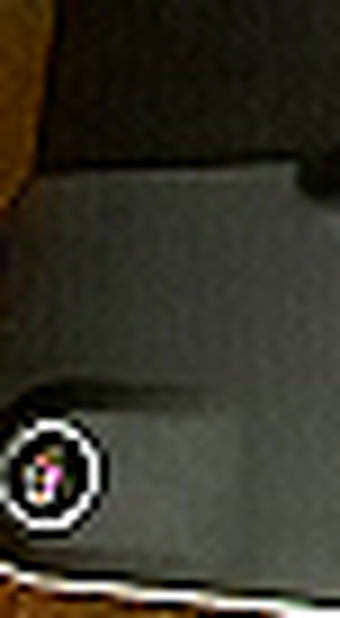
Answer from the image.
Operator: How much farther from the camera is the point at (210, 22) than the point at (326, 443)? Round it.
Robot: It's 10cm farther away.
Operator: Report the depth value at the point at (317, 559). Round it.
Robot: Looks like 41cm.
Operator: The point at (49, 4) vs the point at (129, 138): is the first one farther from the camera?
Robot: Yes.
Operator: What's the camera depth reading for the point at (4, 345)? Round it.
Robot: Roughly 48cm.
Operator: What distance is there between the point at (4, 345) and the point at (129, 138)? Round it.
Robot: ~15cm
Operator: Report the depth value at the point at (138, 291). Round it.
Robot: Close to 46cm.
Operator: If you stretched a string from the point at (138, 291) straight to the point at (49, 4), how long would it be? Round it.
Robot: Somewhere around 52cm.
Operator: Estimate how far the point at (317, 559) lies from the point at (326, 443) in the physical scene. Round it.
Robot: ~5cm
